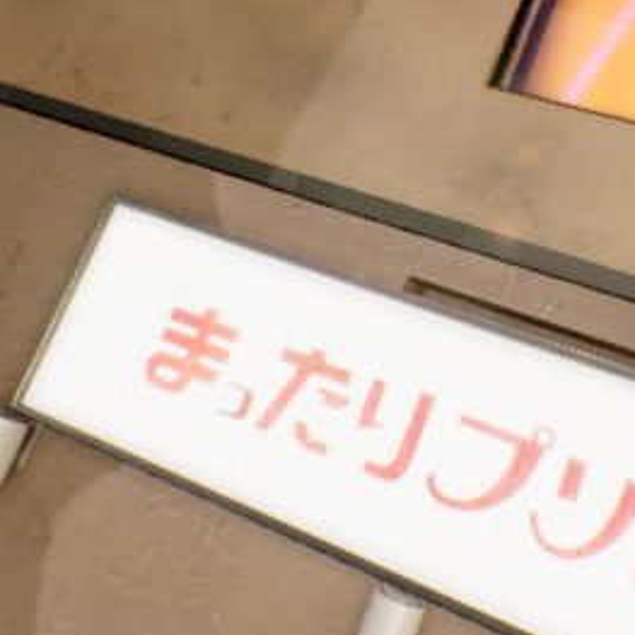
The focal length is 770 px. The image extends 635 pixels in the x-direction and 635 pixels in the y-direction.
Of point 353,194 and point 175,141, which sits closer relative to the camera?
point 353,194

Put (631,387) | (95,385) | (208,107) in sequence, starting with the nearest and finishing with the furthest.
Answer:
(631,387), (95,385), (208,107)

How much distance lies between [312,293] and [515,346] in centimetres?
128

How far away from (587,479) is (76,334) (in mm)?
3296

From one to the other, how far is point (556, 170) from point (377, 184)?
1.16 metres

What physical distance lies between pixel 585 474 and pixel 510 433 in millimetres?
449

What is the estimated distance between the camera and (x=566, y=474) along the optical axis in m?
4.06

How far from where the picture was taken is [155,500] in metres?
5.07

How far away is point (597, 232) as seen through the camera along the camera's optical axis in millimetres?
4489

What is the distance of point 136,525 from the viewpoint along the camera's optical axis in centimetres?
508

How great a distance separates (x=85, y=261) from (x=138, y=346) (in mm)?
733

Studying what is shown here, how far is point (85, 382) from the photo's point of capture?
5144 mm

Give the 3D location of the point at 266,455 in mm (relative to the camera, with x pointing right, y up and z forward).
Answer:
(-261, -784, 4644)

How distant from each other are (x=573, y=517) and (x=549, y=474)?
250 millimetres

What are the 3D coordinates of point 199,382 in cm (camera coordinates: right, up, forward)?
(-68, -38, 489)

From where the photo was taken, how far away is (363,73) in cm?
524

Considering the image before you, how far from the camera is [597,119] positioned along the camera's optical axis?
4629mm

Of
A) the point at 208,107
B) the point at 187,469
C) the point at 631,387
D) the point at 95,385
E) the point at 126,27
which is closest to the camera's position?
the point at 631,387

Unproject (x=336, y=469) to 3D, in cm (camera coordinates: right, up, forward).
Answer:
(14, -85, 449)

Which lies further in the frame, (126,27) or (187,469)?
(126,27)

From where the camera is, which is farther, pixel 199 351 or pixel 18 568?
pixel 18 568

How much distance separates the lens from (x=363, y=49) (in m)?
5.29

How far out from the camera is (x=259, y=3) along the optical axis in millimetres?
5648
